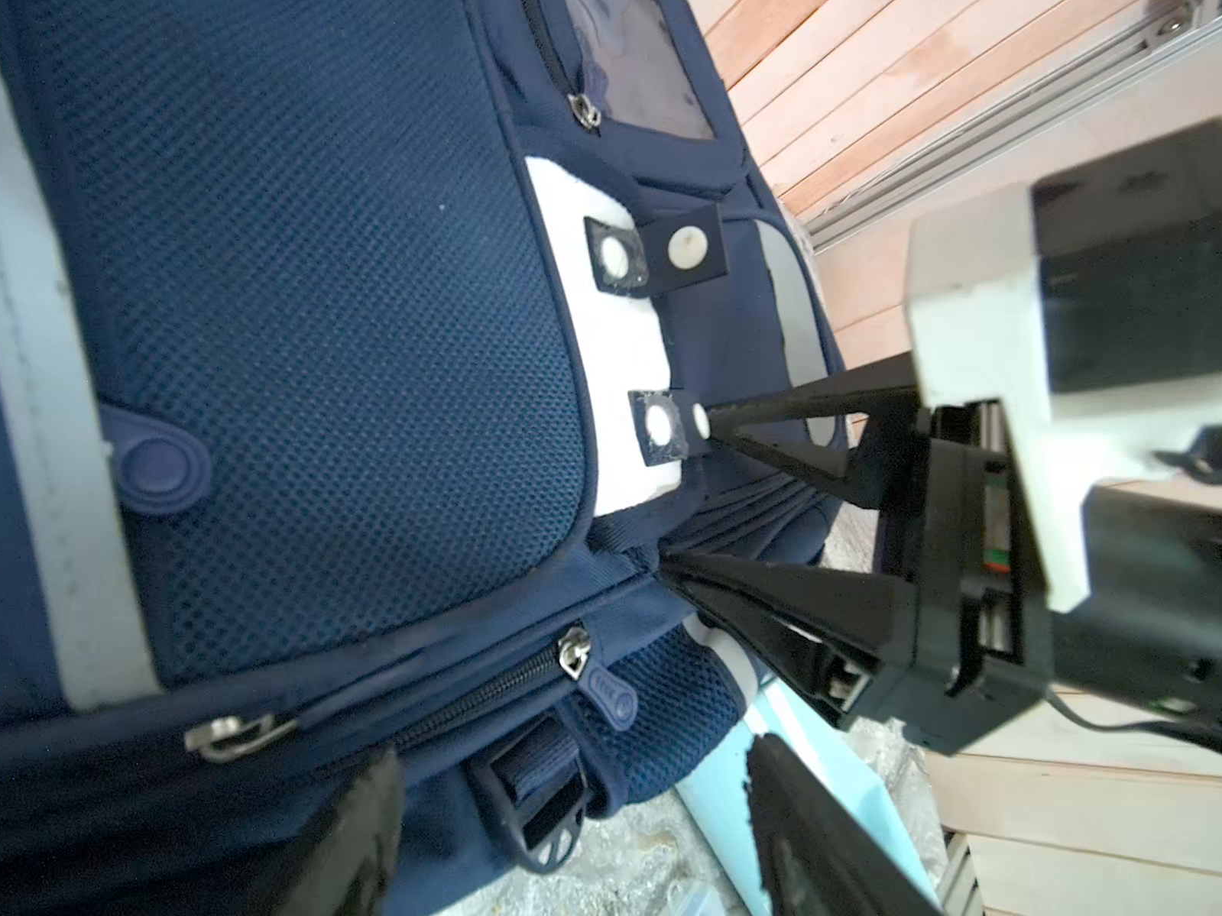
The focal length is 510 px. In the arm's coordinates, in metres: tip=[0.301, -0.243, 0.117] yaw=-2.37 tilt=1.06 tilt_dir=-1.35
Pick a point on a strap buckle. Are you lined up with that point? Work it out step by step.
Strap buckle: pixel (538, 800)
Going straight down, the gripper lands at: (458, 750)
Offset right in the image: about 0.025 m
Offset up in the image: about -0.013 m
Image right, in the arm's axes = (cos(yaw), sin(yaw)) = (cos(-2.37), sin(-2.37)) = (-0.717, -0.697)
Image up, in the arm's axes = (-sin(yaw), cos(yaw)) = (0.697, -0.717)
Move = offset right * image right + offset up * image up = 0.025 * (-0.717, -0.697) + (-0.013) * (0.697, -0.717) = (-0.027, -0.008) m
Target = tip + move = (0.301, -0.243) + (-0.027, -0.008) = (0.274, -0.251) m
Length of the move = sqrt((-0.027)^2 + (-0.008)^2) = 0.028 m
Lined up (within 0.02 m)? 0.028 >= 0.02, so no
